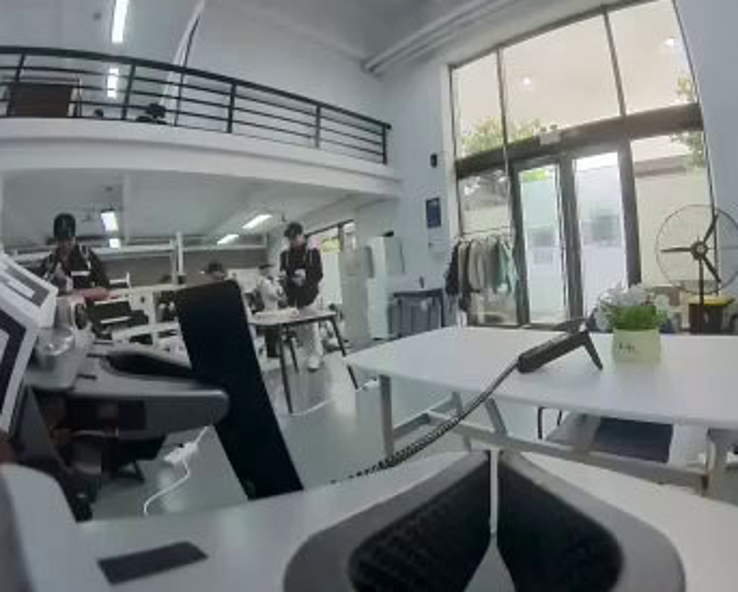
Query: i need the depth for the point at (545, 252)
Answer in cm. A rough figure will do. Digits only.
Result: 385
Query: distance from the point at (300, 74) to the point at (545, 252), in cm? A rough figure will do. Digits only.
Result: 453
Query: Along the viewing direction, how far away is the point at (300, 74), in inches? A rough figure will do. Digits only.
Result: 184
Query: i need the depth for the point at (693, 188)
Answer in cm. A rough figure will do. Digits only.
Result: 229
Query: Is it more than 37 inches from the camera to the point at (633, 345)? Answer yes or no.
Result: no
